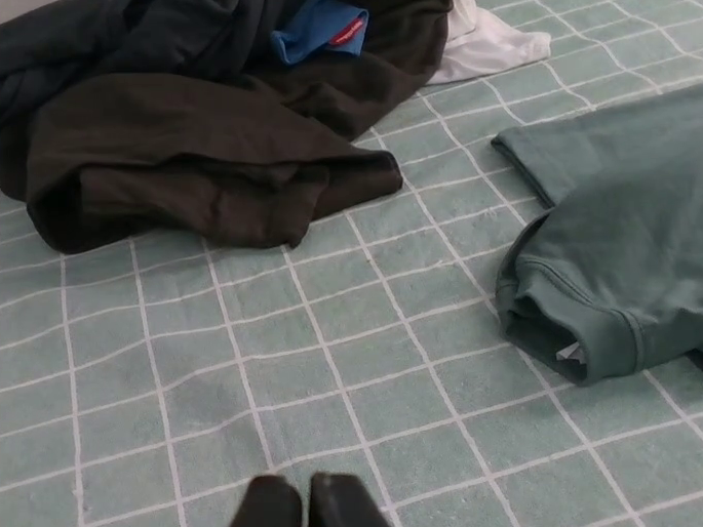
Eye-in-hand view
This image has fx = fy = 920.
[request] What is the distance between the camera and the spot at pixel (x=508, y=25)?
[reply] 79.2 cm
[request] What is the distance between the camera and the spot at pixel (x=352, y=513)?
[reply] 10.2 cm
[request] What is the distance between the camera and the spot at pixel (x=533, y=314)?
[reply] 49.4 cm
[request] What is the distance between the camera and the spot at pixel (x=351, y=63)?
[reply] 71.8 cm
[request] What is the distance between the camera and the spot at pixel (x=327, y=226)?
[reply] 60.1 cm
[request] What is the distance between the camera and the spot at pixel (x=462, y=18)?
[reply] 77.3 cm
